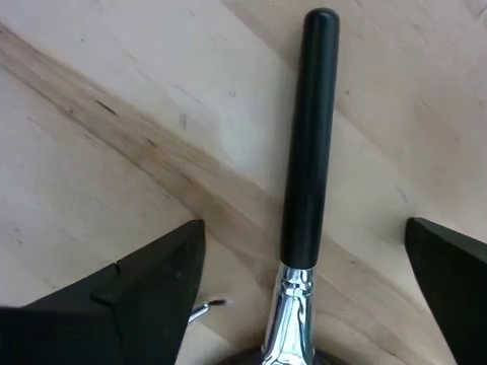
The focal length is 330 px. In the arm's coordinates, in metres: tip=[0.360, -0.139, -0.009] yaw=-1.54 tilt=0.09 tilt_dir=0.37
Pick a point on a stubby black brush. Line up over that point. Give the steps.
Stubby black brush: at (306, 143)
Where the gripper would land: (315, 238)
Error right in the image ≈ -0.003 m
Error up in the image ≈ 0.032 m
Image right, in the arm's axes = (cos(yaw), sin(yaw)) = (cos(-1.54), sin(-1.54)) = (0.031, -1.000)
Image up, in the arm's axes = (-sin(yaw), cos(yaw)) = (1.000, 0.031)
Move = error right × image right + error up × image up = -0.003 × (0.031, -1.000) + 0.032 × (1.000, 0.031) = (0.032, 0.004) m
New position = tip + move = (0.360, -0.139) + (0.032, 0.004) = (0.392, -0.135) m
Length of the move = √(0.032² + 0.004²) = 0.032 m
Lined up before moving (within 0.02 m)? 0.032 ≥ 0.02, so no
